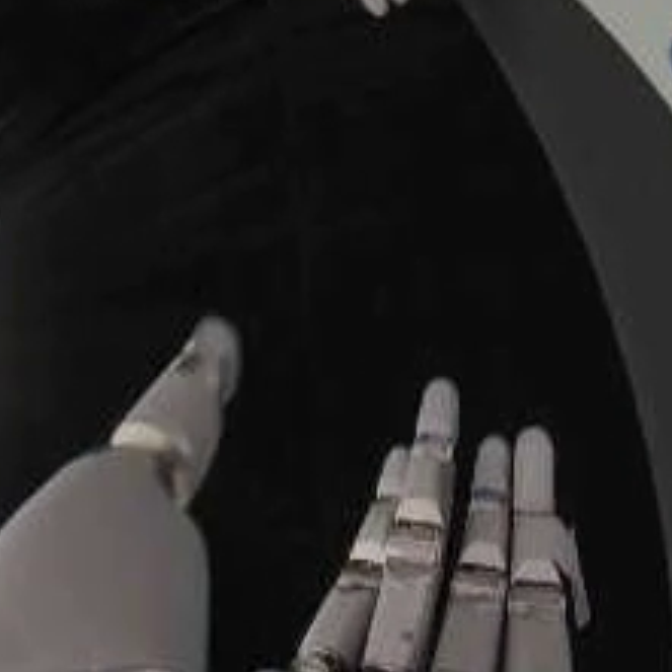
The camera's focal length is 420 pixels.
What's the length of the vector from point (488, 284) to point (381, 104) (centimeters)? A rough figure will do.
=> about 41 cm
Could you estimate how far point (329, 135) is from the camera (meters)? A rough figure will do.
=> about 0.86 m
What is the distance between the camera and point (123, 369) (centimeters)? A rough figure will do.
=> about 80 cm
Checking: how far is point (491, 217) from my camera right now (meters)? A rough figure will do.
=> about 0.72 m
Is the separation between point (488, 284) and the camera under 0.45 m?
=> no
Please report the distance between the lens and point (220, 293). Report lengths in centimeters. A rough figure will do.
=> about 80 cm
